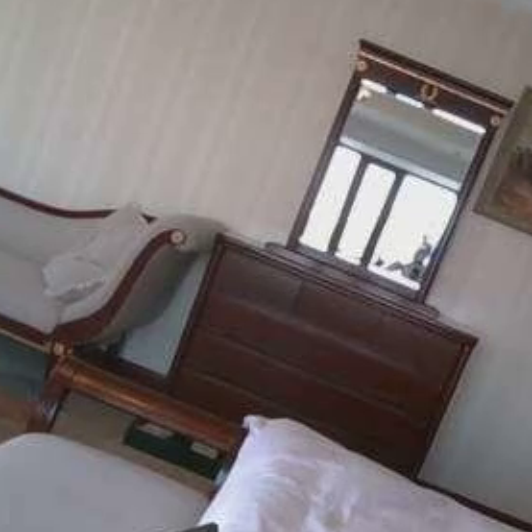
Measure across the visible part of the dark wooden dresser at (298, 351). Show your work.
Physical span ≈ 111.8 cm
Edge pixels: (194, 309), (443, 409)
Apparent span = √((443 − 194)² + (409 − 309)²) = 268 px
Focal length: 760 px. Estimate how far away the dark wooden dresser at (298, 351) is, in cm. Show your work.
Distance from the camera = focal length × physical span / apparent span = 760 × 111.8 / 268 = 317.0 cm
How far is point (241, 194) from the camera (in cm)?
350.2
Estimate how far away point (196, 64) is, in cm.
340.8
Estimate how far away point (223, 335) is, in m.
3.15
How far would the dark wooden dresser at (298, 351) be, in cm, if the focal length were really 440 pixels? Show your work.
Distance from the camera = focal length × physical span / apparent span = 440 × 111.8 / 268 = 183.6 cm
